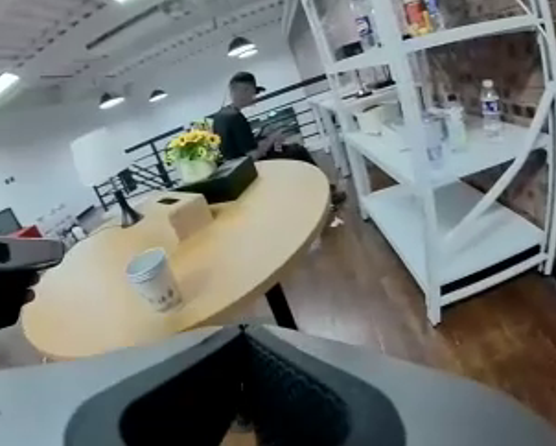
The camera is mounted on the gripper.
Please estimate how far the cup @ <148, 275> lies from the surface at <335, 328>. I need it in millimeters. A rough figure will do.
931
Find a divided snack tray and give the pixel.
Not visible
